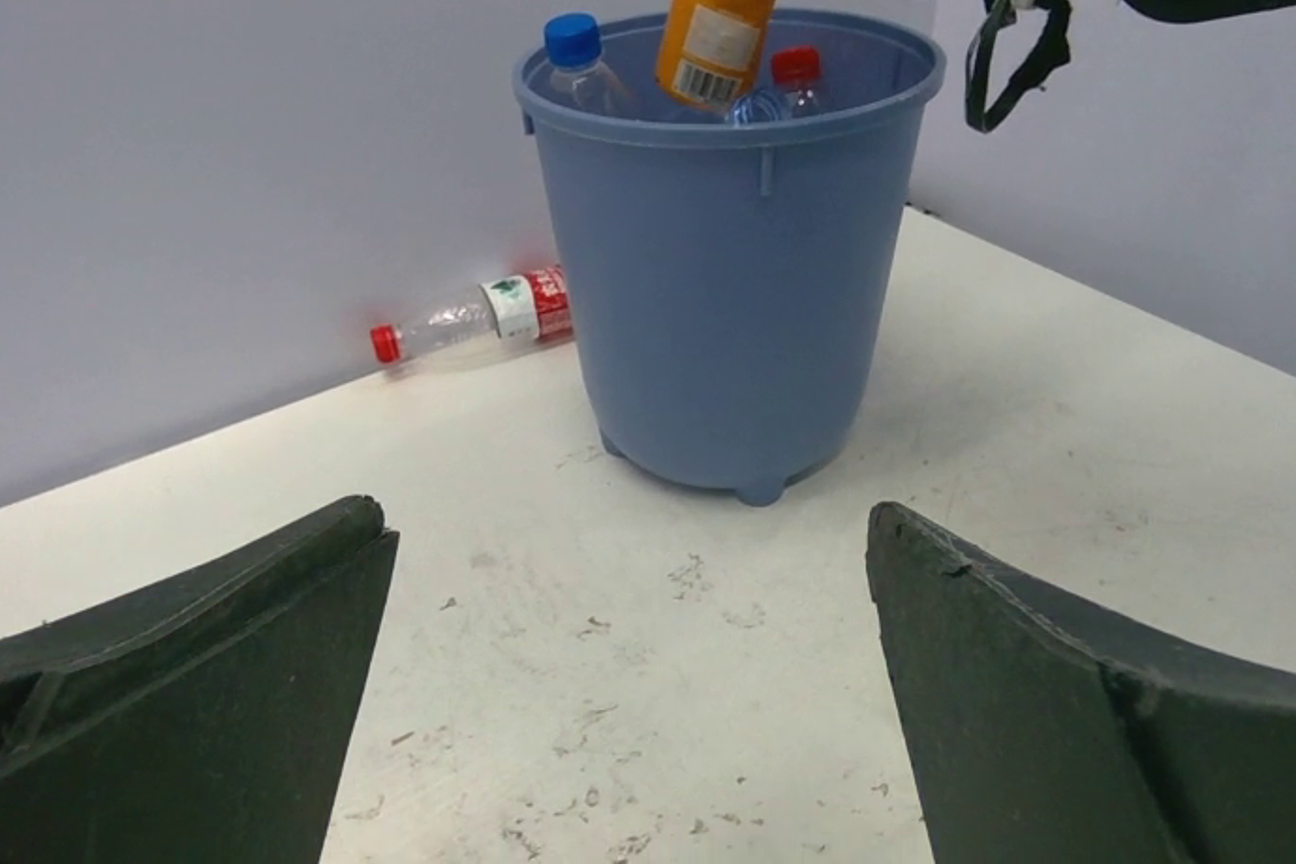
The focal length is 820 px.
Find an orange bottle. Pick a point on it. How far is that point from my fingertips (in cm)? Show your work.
Where the fingertips would meet: pixel (623, 515), depth ≈ 14.9 cm
Orange bottle: pixel (718, 30), depth ≈ 39.7 cm
Ahead = object depth - fingertip depth = 39.7 - 14.9 = 24.8 cm
Right of the fingertips ≈ 3.8 cm
Down from the fingertips ≈ -21.0 cm
Distance = √(ahead² + right² + down²) = √(24.8² + 3.8² + (-21.0)²) = 32.7 cm
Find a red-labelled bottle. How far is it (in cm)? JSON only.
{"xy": [479, 320], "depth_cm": 71.2}
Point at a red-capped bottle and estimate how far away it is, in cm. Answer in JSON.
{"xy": [795, 72], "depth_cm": 54.1}
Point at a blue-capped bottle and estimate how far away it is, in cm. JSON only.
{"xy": [573, 57], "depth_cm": 43.3}
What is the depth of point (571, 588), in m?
0.517
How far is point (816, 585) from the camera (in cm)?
51.0
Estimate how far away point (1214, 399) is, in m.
0.629
